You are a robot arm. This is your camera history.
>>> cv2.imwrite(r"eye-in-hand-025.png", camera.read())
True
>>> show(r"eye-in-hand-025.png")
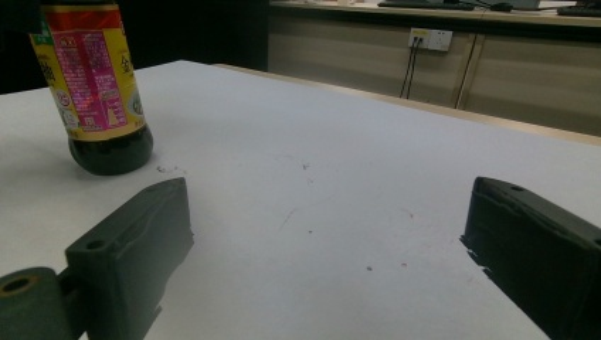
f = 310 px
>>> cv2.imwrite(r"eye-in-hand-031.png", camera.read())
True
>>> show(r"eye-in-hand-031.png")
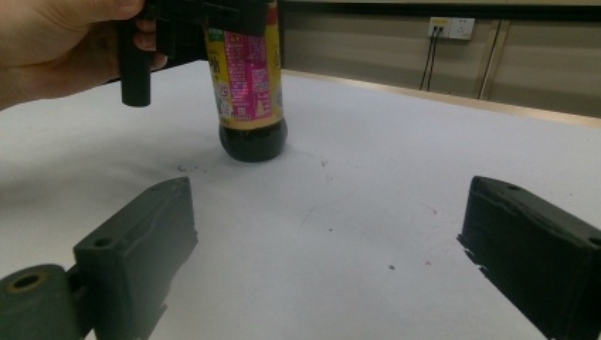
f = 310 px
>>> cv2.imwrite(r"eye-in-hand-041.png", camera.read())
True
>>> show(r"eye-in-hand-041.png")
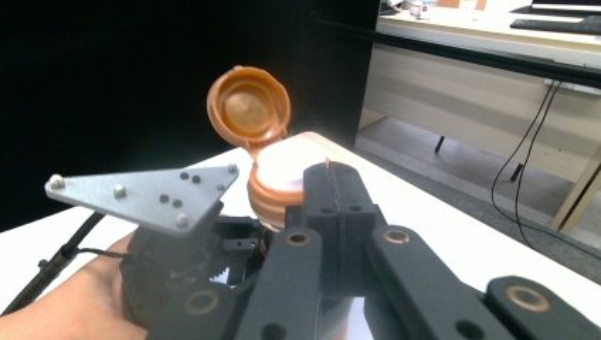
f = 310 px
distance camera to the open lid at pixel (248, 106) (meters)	0.147
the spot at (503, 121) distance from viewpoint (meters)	1.274
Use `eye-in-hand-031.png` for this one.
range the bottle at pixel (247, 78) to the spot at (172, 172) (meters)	0.109
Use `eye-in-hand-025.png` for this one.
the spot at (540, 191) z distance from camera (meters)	0.254
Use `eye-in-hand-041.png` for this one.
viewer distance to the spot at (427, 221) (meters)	0.455
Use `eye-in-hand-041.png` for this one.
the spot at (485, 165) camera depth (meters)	1.710
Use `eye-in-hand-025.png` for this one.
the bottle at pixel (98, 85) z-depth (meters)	0.231
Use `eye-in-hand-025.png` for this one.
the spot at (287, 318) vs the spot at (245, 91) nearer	spot at (287, 318)
